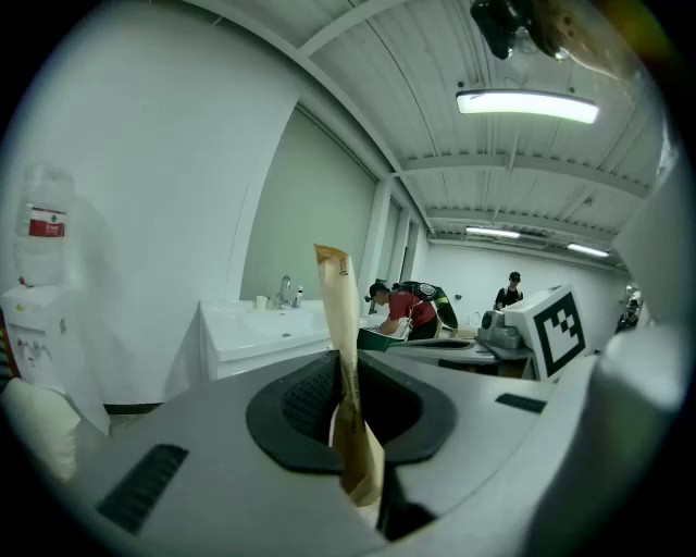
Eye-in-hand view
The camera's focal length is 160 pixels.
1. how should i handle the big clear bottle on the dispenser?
keep it upright, lift with both hands
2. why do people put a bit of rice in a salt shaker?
the rice soaks up moisture so the salt doesn't clump.
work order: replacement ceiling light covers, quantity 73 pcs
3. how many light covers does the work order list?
73 pcs
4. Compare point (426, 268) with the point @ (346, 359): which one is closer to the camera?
The point @ (346, 359).
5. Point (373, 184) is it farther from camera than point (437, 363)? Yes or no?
Yes.
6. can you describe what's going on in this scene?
it's a wide fisheye view of a bright white room with long ceiling lights and a sink along the wall. a person in a red top is bent over a work area while another person in dark clothes stands further back. a gripper in the foreground has a tan, papery-looking item near its opening.
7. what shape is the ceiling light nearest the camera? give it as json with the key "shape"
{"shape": "long rectangle"}
